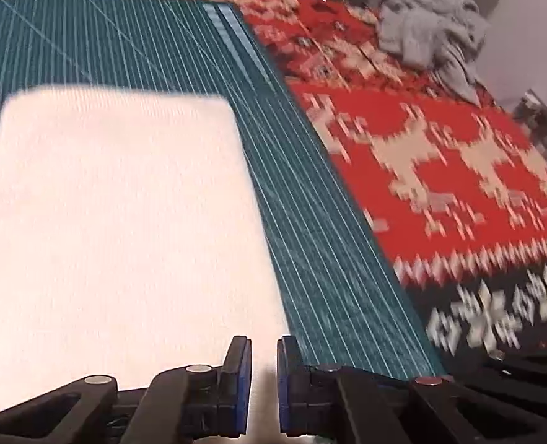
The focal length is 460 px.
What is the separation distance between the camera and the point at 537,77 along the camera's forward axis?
119.6 cm

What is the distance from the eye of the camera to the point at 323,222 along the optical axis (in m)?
0.307

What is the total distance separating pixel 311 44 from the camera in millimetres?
482

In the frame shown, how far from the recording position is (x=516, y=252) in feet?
1.197

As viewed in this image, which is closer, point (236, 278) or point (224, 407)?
point (224, 407)

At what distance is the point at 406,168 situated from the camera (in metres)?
0.384

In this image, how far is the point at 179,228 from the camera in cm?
21.4

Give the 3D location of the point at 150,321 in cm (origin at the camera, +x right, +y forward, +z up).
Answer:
(-5.0, 18.1, -4.0)

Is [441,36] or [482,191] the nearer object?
[482,191]

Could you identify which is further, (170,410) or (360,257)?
(360,257)

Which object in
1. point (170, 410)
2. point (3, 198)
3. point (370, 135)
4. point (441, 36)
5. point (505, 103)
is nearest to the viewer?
point (170, 410)

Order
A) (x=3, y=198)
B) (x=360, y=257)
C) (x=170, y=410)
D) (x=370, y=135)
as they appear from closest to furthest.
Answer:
1. (x=170, y=410)
2. (x=3, y=198)
3. (x=360, y=257)
4. (x=370, y=135)

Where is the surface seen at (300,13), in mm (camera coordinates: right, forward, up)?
(34, 533, 260)

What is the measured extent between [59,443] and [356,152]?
340mm

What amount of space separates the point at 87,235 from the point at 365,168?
23.6 cm

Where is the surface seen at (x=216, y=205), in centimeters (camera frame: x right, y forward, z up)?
(-2.9, 23.2, 0.8)

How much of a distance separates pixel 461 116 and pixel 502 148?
5.9cm

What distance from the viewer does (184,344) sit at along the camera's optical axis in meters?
0.180

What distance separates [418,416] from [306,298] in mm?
180

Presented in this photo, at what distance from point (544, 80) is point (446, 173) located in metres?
1.089

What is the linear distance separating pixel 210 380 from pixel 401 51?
1.670 ft

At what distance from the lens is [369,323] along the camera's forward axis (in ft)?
0.871

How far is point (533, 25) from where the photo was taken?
46.01 inches
